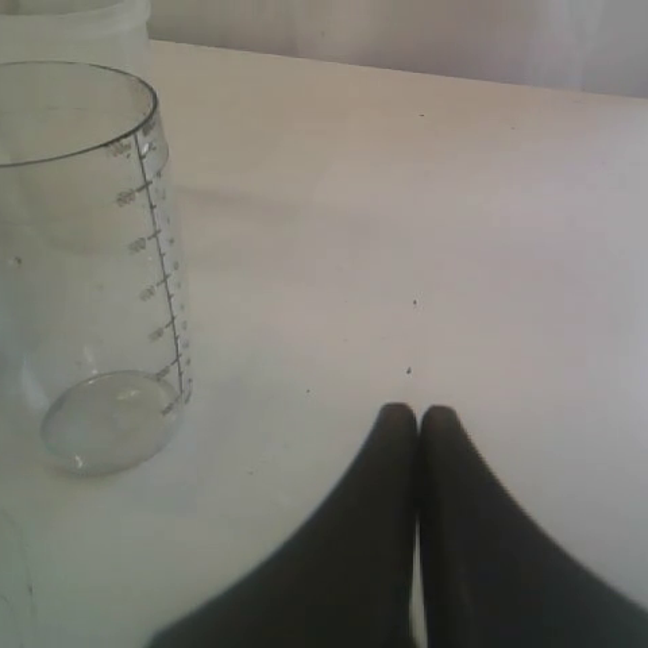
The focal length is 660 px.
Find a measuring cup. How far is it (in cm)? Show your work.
Pixel: (87, 358)
Opposite edges: (86, 65), (86, 473)
Apparent size = 473 - 65 = 408 px
Real size ≈ 14.9 cm
Distance = focal length · real size / apparent size = 660 · 14.9 / 408 = 24.1 cm
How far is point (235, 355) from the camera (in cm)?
31.1
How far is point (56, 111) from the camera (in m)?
0.238
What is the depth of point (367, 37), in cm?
68.7
